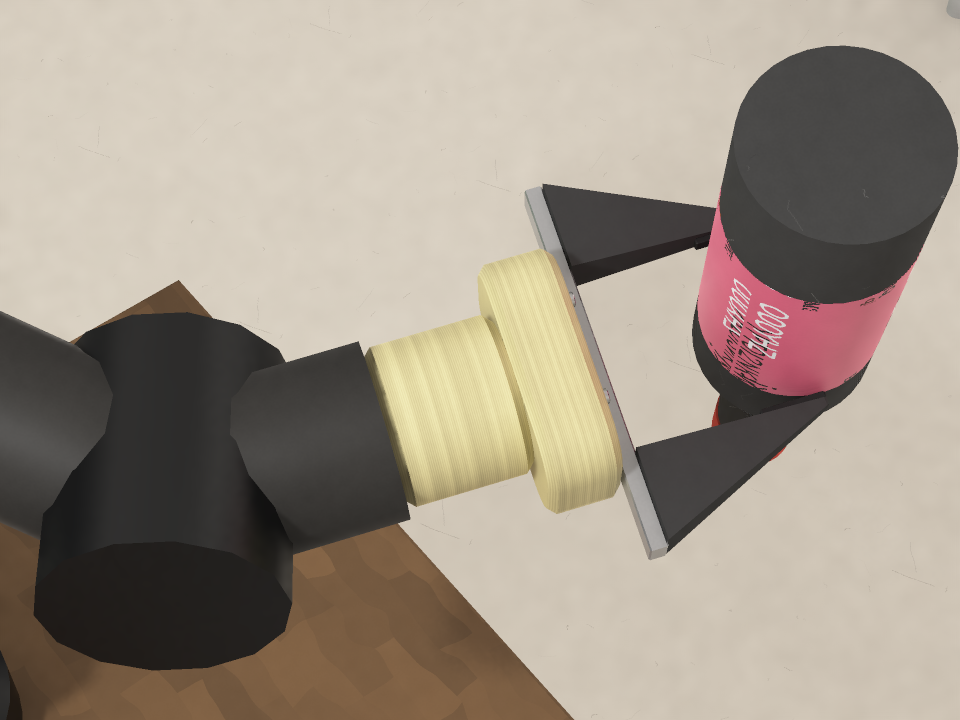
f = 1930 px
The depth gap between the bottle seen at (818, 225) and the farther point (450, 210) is 1.70 m.
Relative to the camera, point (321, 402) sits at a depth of 0.59 m.
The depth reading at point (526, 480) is 1.98 m.
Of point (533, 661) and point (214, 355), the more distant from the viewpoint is point (533, 661).
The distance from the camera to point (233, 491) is 0.57 m.
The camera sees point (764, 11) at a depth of 2.40 m.
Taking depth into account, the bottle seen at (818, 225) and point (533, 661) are 1.39 m apart.
